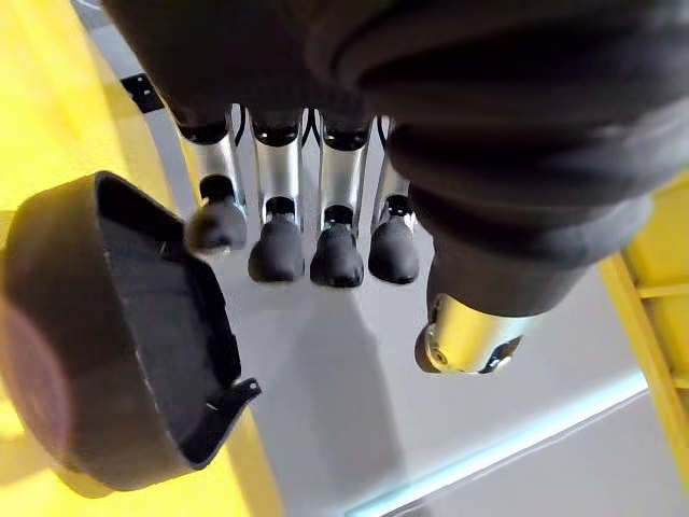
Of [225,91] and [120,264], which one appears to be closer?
[225,91]

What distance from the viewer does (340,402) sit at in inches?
28.83

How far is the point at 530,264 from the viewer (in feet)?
0.23

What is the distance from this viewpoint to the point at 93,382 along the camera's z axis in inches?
4.22

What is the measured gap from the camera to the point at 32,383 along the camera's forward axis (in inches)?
4.04

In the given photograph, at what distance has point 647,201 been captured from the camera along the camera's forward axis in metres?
0.07

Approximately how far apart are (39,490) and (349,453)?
2.375 feet

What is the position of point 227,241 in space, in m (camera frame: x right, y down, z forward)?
(-0.049, -0.011, 0.128)

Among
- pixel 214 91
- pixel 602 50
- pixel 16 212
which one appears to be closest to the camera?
pixel 602 50

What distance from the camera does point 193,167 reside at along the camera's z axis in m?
0.12

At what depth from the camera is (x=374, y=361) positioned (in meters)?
0.75

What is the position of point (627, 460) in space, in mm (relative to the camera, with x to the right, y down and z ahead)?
(699, 481, 816)

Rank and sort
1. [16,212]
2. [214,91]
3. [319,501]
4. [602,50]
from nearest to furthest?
[602,50] → [214,91] → [16,212] → [319,501]

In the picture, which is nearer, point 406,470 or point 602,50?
point 602,50

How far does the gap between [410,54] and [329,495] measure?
84.7 cm

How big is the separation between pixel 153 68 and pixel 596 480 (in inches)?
44.29

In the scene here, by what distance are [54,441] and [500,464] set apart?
2.925ft

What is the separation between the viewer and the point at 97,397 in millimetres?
107

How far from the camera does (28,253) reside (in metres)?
0.12

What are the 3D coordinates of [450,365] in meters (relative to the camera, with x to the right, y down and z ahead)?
(0.044, 0.042, 0.144)

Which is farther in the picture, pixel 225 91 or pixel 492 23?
pixel 225 91

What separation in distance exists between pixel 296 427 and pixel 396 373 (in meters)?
0.25

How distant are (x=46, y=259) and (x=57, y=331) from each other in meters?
0.03
